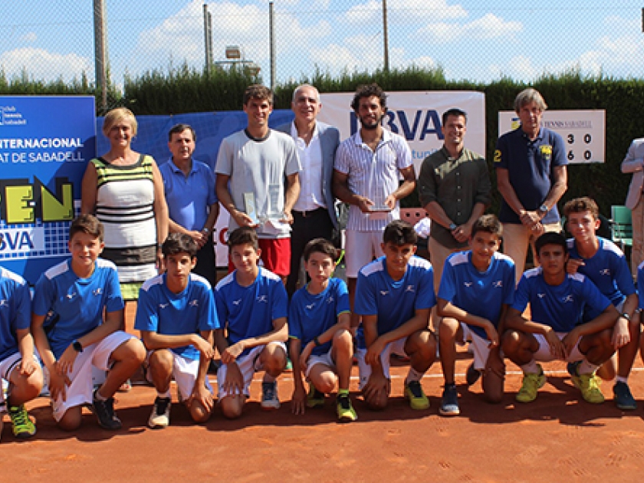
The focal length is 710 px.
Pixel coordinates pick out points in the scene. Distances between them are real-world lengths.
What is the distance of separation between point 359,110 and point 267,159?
0.81 meters

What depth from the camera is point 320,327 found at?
4418 mm

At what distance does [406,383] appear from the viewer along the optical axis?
4441 mm

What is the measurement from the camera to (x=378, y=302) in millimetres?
4433

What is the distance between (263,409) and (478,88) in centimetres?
696

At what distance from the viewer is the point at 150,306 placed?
4212mm

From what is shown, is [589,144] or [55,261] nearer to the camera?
[55,261]

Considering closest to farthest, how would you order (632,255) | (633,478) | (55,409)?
(633,478) < (55,409) < (632,255)

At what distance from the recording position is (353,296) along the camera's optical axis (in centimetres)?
565

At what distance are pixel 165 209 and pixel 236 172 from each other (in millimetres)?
567

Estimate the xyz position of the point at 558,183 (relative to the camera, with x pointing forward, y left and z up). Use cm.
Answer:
(541, -180, 44)

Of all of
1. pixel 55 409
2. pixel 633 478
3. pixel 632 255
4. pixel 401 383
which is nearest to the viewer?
pixel 633 478

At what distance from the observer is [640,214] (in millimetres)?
8754

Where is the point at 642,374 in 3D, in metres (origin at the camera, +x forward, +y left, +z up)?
(4.92, -2.21, -0.92)

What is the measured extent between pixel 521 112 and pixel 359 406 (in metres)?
2.58

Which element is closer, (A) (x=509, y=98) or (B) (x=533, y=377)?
(B) (x=533, y=377)

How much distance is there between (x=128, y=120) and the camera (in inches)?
186

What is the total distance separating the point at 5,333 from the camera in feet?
13.2

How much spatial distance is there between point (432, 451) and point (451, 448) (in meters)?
0.10

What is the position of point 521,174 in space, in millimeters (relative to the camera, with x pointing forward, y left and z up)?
(5405, -1514, 509)

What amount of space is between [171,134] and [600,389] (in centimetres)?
343

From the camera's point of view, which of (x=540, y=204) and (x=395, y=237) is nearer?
(x=395, y=237)

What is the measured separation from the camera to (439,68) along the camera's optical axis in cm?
999
